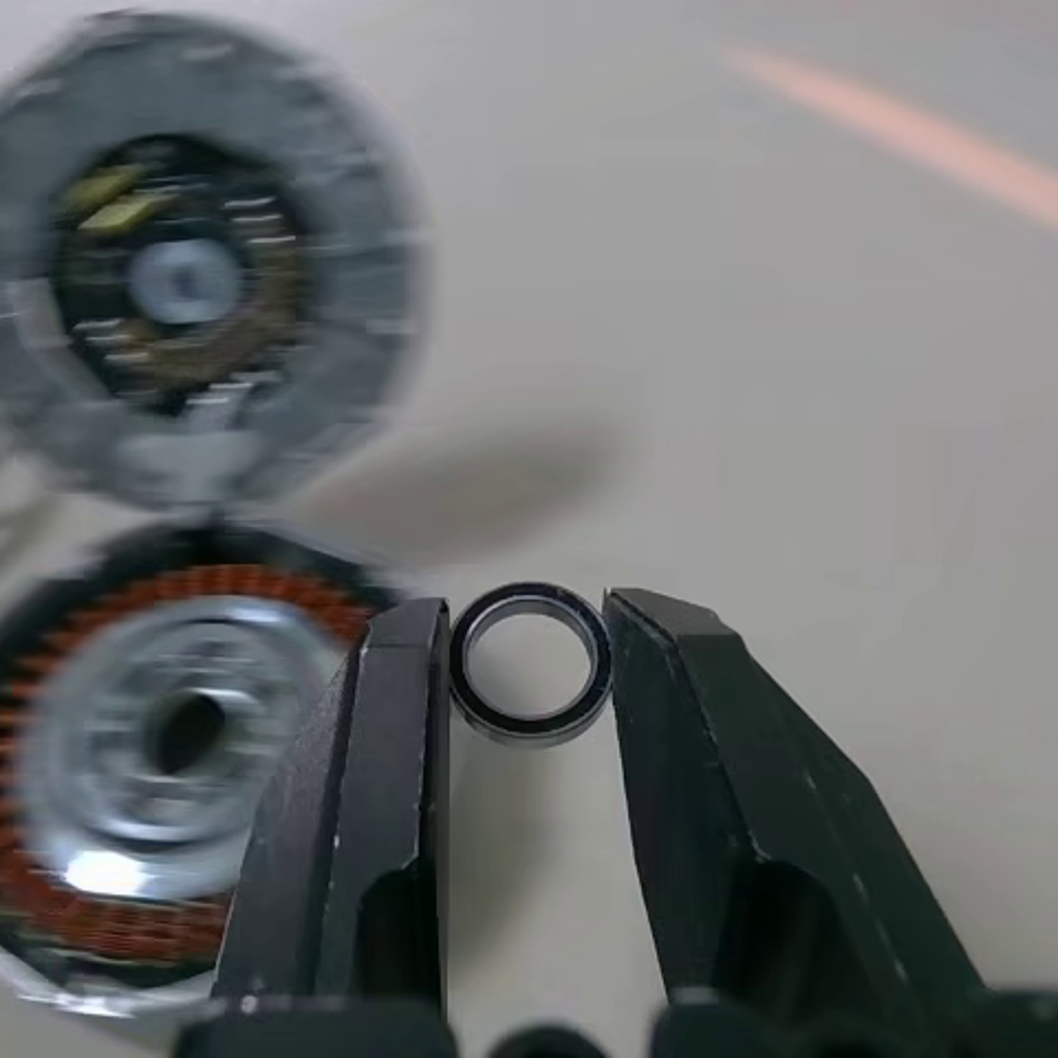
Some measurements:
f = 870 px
Query: The lid seen at <179, 236> — how wide is it in reality, in cm? No need to be exact. Tell me briefly.
Result: Looks like 9cm.
Query: So how far away from us is the lid seen at <179, 236> in this picture, in cm? No need to be exact. Tell me briefly.
Result: That's 17cm.
